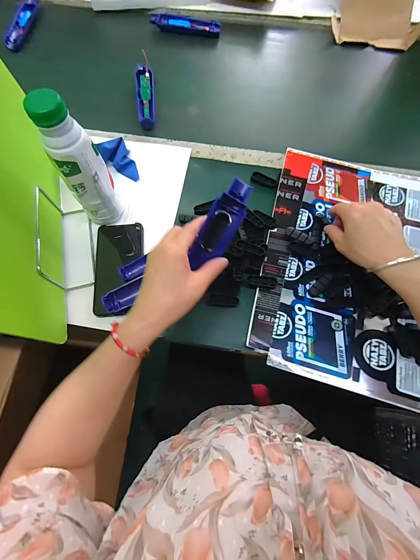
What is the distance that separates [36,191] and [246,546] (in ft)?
1.545

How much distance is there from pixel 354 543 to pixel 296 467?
60 millimetres

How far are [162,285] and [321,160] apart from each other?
1.336ft

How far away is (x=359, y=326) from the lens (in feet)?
1.297

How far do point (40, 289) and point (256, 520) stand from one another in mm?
341

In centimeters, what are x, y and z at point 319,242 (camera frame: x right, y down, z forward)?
(18.1, -6.3, 44.0)

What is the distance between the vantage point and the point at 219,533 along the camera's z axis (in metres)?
0.189

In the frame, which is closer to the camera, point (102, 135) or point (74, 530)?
point (74, 530)

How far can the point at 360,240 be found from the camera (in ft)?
1.127

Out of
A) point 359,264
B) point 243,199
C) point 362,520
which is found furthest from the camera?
point 359,264

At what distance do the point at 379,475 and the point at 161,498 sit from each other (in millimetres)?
191

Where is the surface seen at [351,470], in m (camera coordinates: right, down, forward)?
(0.123, 0.166, 0.229)

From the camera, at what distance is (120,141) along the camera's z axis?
47.9 centimetres

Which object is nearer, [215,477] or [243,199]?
[215,477]

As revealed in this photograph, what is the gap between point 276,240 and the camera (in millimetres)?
445

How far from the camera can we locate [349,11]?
658 mm

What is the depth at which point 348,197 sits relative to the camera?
0.475 meters

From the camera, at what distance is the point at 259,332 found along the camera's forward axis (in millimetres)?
391

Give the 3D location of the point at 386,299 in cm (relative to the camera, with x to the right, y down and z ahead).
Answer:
(26.3, 2.8, 39.7)

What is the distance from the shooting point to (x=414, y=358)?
37.4 cm

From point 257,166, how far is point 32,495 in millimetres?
556

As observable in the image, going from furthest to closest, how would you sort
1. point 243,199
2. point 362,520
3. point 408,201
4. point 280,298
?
1. point 408,201
2. point 280,298
3. point 243,199
4. point 362,520

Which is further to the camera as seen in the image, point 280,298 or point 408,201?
point 408,201
